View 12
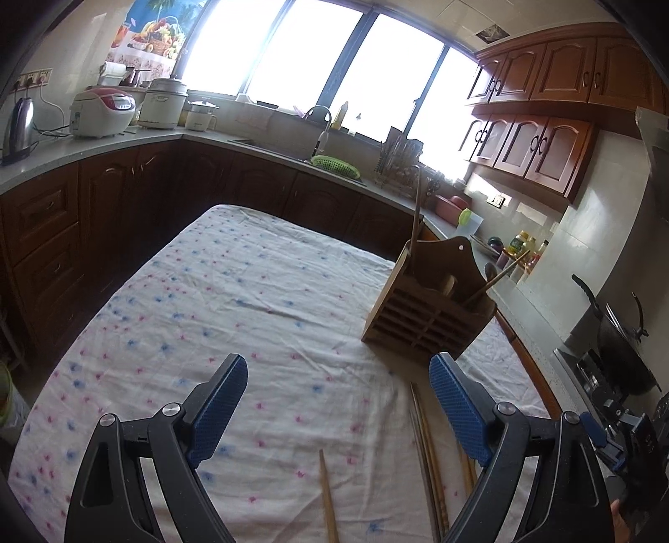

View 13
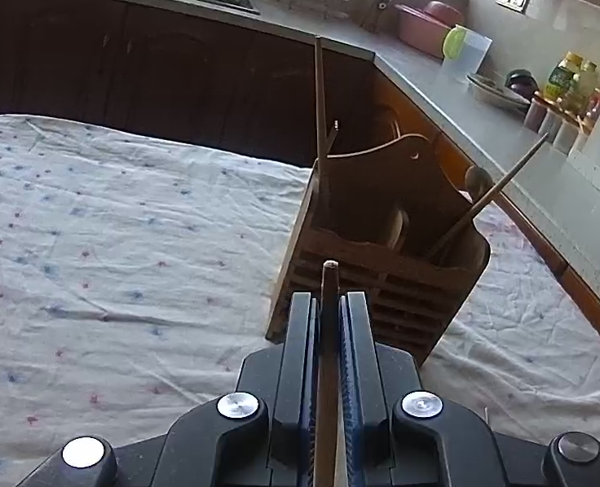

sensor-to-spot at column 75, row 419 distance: 32.6 centimeters
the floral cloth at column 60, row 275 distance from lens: 43.2 centimeters
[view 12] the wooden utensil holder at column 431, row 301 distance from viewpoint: 34.3 centimeters
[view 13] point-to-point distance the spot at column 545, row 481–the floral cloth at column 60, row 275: 44.8 centimeters
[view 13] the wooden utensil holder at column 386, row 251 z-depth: 40.5 centimeters
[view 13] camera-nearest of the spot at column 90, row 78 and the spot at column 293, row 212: the spot at column 293, row 212
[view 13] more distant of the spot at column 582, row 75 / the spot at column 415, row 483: the spot at column 582, row 75
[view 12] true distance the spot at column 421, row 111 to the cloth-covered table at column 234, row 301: 219.2 centimeters
